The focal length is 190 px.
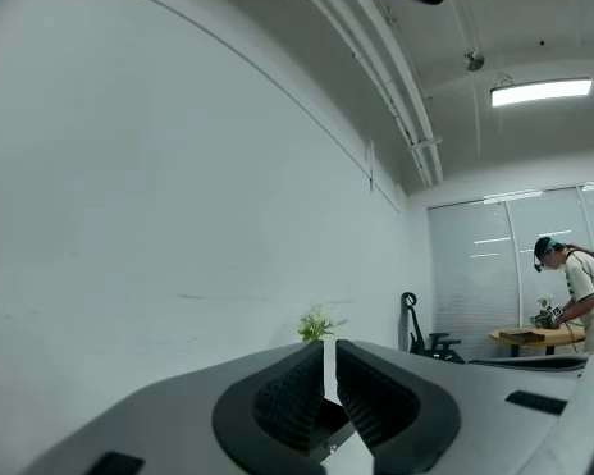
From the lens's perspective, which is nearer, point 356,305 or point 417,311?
point 356,305

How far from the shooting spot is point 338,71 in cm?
147.1

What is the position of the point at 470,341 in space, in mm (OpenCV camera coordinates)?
(2067, 1260, 1585)

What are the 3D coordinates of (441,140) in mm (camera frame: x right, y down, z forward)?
(1381, -1007, 1500)

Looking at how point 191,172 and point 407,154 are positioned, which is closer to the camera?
point 191,172

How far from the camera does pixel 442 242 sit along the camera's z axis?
211.1cm

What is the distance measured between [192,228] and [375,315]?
1362 millimetres

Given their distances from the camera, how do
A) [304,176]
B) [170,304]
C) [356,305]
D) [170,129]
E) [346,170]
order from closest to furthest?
[170,304]
[170,129]
[304,176]
[356,305]
[346,170]

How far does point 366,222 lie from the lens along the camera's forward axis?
1.408 meters

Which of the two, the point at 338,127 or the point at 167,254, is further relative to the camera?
the point at 338,127

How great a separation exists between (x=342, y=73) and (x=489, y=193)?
7.482ft

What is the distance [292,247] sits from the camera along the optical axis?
32.68 inches

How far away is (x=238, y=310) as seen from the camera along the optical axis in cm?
61.8

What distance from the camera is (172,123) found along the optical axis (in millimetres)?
529

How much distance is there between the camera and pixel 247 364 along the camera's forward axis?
3.11 inches

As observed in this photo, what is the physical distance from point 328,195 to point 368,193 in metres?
0.591

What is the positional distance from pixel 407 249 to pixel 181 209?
2.489m

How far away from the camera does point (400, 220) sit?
2.125 m

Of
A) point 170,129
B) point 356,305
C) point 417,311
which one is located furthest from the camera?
point 417,311

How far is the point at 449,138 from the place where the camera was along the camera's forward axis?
2.213m

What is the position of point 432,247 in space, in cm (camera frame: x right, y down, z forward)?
(179.3, 11.8, 220.0)

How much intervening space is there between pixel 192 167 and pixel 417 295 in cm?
270.1

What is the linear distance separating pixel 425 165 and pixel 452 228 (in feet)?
2.984
